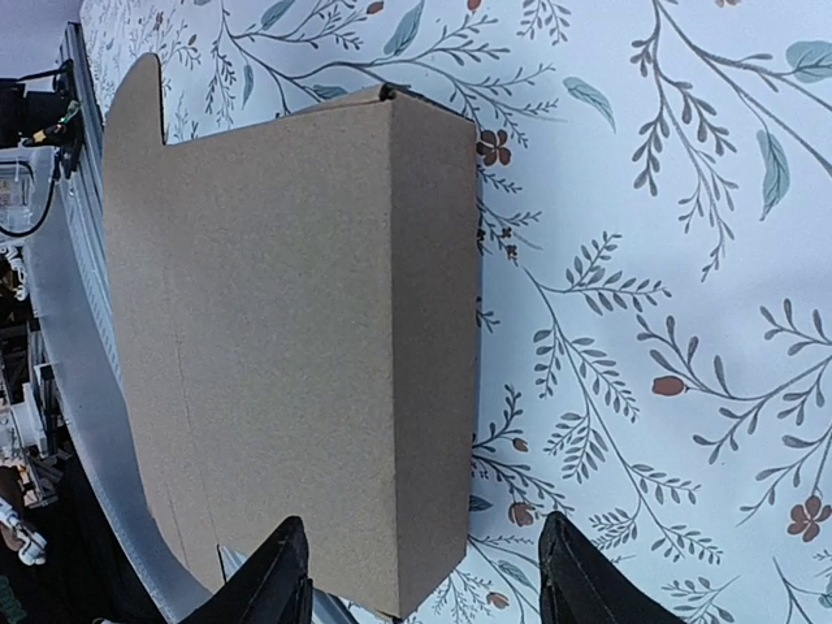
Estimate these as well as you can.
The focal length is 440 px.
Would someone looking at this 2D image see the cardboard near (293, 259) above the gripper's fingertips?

yes

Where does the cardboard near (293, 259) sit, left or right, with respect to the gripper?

left

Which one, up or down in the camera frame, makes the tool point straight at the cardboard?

up

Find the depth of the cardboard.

12 cm

